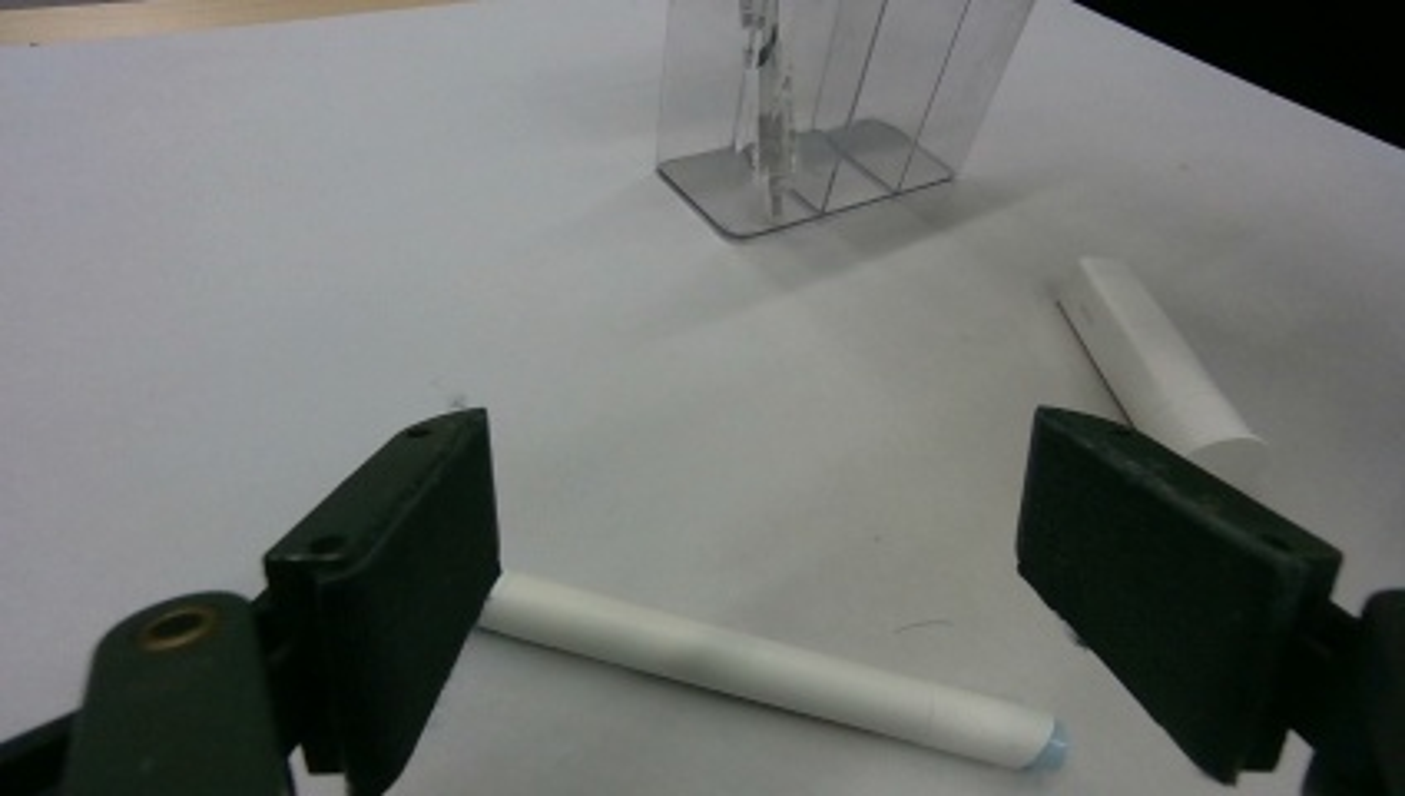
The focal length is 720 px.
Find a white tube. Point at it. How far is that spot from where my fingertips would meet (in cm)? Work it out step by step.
Where the fingertips would meet: at (763, 446), depth: about 11.4 cm
White tube: at (538, 611), depth: about 15.0 cm
Forward = object depth - fingertip depth = 15.0 - 11.4 = 3.6 cm
Right of the fingertips: about -4.4 cm
Down from the fingertips: about 3.7 cm
Total distance = sqrt(forward^2 + right^2 + down^2) = sqrt(3.6^2 + (-4.4)^2 + 3.7^2) = 6.8 cm
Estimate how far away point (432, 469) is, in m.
0.079
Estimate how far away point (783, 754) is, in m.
0.146
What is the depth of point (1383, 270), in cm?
31.5
